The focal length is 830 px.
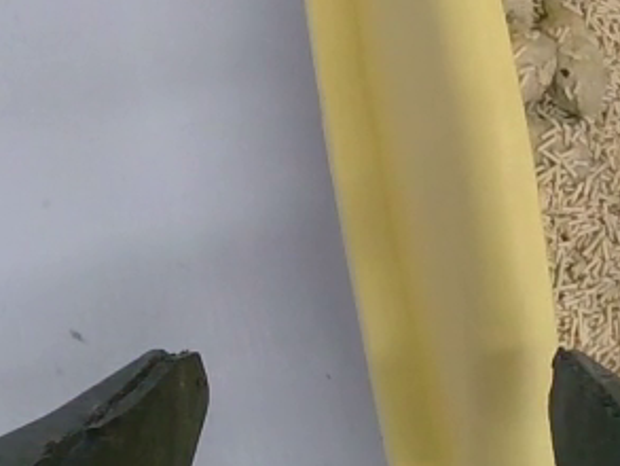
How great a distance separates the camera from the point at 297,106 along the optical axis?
0.304 meters

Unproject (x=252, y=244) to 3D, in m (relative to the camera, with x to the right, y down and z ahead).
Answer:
(-0.020, 0.004, 0.297)

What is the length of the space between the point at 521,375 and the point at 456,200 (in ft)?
0.122

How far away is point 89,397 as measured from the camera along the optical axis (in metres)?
0.118

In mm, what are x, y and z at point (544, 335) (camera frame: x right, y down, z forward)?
(46, 20, 160)

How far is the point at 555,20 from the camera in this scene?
0.275 meters

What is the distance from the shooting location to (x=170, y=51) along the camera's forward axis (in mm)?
307

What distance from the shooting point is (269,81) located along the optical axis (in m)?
0.305

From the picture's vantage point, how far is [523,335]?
0.160 m

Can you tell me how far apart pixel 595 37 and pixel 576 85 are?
33 millimetres

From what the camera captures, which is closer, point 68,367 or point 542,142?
point 542,142

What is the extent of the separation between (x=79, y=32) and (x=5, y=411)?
13.7cm

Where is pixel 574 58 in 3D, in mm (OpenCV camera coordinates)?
(86, -57, 266)

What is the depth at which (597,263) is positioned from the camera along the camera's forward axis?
252mm

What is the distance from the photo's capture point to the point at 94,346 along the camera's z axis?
29.4 cm

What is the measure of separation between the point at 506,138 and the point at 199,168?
0.163 meters

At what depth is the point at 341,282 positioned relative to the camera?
0.295 m

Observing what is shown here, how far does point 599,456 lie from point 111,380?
0.237 ft
